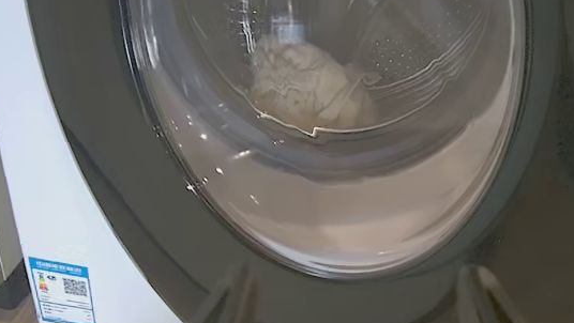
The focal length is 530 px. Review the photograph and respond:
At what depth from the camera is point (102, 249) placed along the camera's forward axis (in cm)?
61.3

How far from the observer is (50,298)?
66.6 centimetres

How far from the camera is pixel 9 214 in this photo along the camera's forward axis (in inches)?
23.92

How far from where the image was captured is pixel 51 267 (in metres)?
0.636

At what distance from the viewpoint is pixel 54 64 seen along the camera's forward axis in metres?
0.464

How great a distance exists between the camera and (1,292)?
69.5 cm

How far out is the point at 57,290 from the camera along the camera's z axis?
0.656 m
